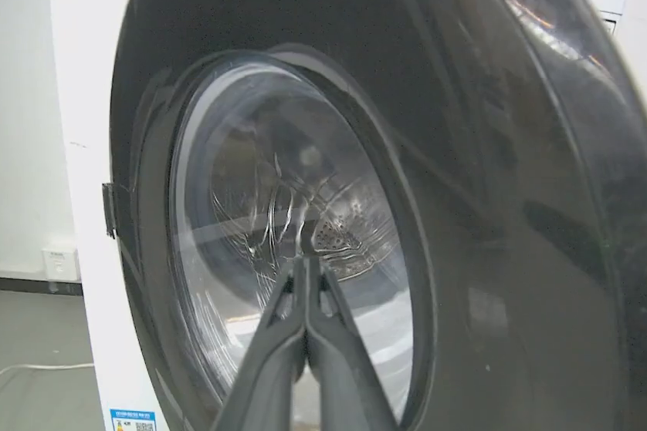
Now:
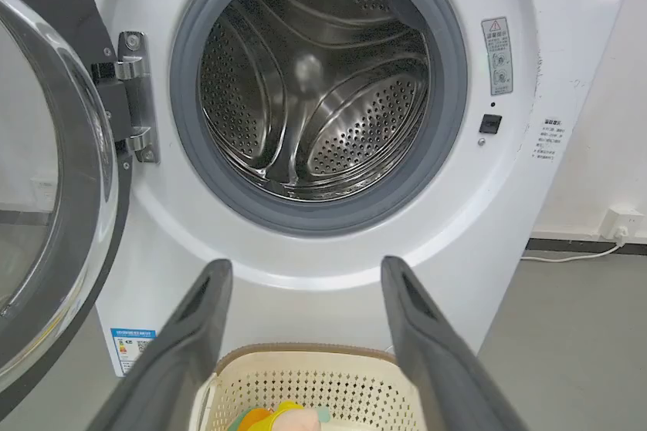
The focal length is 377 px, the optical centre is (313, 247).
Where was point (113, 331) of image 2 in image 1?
[113, 412]
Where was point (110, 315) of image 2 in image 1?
[111, 397]
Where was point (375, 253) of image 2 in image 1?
[375, 338]
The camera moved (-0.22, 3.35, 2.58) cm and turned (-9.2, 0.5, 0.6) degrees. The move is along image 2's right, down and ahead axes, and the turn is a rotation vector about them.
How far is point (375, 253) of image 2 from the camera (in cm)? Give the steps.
In image 1: (375, 338)
Lens distortion: small
Corrected for the turn = (375, 338) rotated by (9.2, -0.5, -0.6) degrees = (371, 275)
Disparity in y = 275 - 253 = 22 px
Pixels from centre = 275 - 247 = 28 px
Depth = (focal length · move down - pixels from centre · move ahead) / disparity = (377 · 3.35 - 28 · 2.58) / 22 = (1262.95 - 72.24) / 22 = 1190.71 / 22 = 54.1 cm
